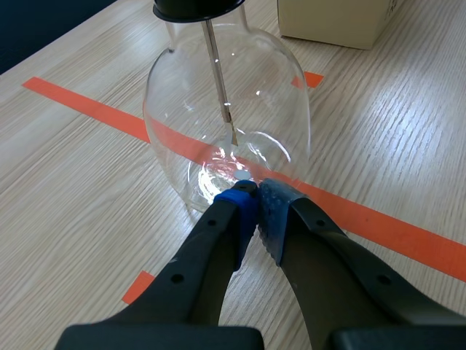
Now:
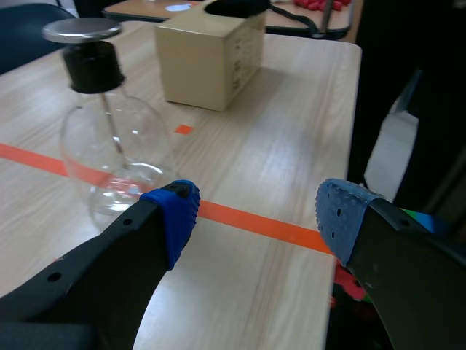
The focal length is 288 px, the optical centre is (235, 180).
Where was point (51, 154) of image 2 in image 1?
[140, 113]
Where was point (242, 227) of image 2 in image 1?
[423, 260]
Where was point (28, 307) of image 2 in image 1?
on the gripper
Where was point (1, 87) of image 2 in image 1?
[94, 28]
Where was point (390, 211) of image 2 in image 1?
on the gripper
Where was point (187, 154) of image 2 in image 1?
[318, 119]
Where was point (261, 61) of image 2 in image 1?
out of view
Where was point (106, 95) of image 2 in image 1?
[215, 26]
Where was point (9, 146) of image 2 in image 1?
[98, 102]
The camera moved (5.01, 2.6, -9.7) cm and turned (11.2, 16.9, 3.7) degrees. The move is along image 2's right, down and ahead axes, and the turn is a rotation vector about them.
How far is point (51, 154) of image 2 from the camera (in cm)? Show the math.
In image 1: (140, 113)
Lens distortion: small
Corrected for the turn = (140, 113) rotated by (-11.2, -16.9, -3.7) degrees = (33, 175)
Parallax in y = 175 - 154 = 21 px
Pixels from centre = 175 - 180 = -5 px
Depth = (focal length × move down - pixels from centre × move ahead) / parallax = (288 × 2.6 - (-5) × (-9.7)) / 21 = (748.8 - 48.5) / 21 = 700.3 / 21 = 33.3 cm
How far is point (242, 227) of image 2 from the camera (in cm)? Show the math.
In image 1: (423, 260)
Lens distortion: small
Corrected for the turn = (423, 260) rotated by (-11.2, -16.9, -3.7) degrees = (333, 300)
Parallax in x = 333 - 242 = 91 px
Pixels from centre = 333 - 235 = 98 px
Depth = (focal length × move right - pixels from centre × move ahead) / parallax = (288 × 5.01 - 98 × (-9.7)) / 91 = (1442.88 - (-950.6)) / 91 = 2393.48 / 91 = 26.3 cm
